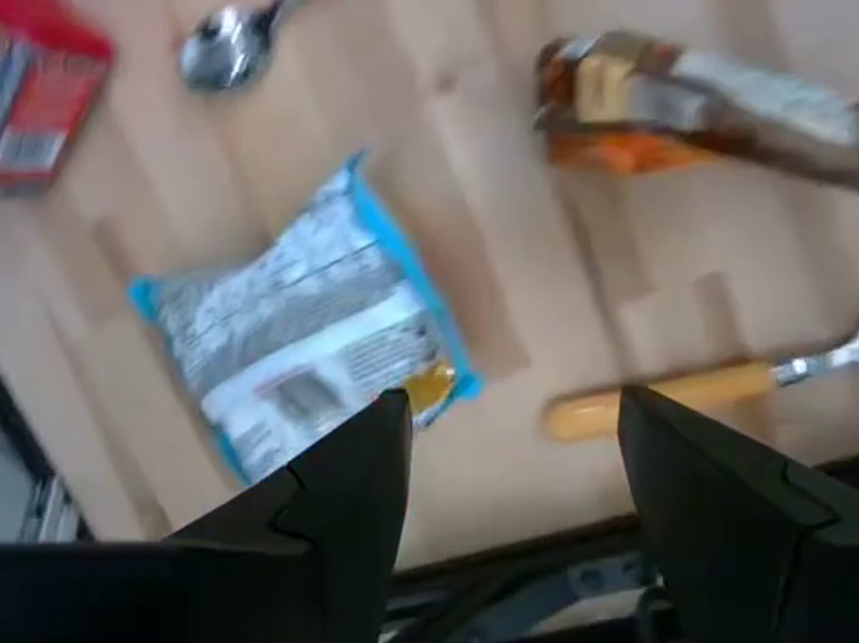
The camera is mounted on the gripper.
gripper to the snack bar @ [719, 105] move?? left right up down fwd back
[cm] Return JSON. Positive means right and up and forward. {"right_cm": 6.4, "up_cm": 5.5, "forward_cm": 9.4}
Can you tell how far the silver-blue packet @ [305, 352] is from the camera (cm)? Return JSON. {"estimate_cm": 23.2}
Should the hand be moved left or right to match up with the silver-blue packet @ [305, 352]? Return JSON. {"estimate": "left"}
